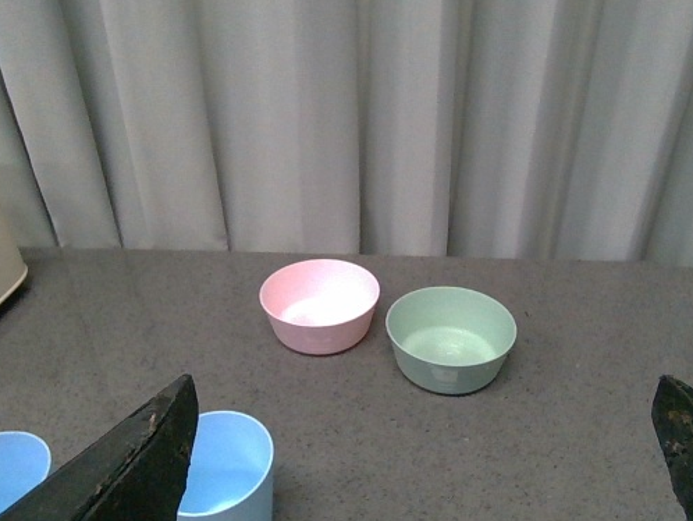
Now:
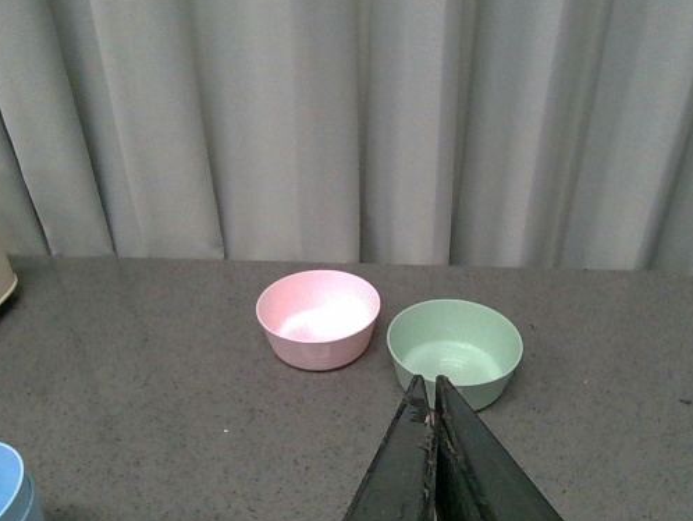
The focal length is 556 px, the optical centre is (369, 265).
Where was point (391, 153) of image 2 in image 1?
[390, 147]
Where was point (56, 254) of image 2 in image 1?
[64, 245]
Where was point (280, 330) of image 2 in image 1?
[283, 317]
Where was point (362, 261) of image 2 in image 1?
[362, 252]
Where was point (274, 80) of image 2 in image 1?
[277, 75]
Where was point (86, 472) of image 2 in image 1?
hidden
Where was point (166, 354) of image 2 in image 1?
[172, 340]
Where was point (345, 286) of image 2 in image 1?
[346, 275]
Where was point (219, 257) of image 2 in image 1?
[223, 248]
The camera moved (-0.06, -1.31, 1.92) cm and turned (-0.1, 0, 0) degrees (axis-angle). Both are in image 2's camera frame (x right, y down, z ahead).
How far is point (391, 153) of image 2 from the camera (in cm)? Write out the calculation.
In image 1: (390, 147)
Lens distortion: small
Corrected for the turn = (390, 147) rotated by (0.1, 0, 0) degrees = (390, 146)
Shift in y = 146 - 153 = -7 px, too small to triangulate
Depth by eye ≈ 64.4 cm
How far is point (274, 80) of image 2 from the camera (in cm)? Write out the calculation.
In image 1: (277, 75)
Lens distortion: small
Corrected for the turn = (277, 75) rotated by (0.1, 0, 0) degrees = (277, 74)
Shift in y = 74 - 80 = -6 px, too small to triangulate
Depth by eye ≈ 58.7 cm
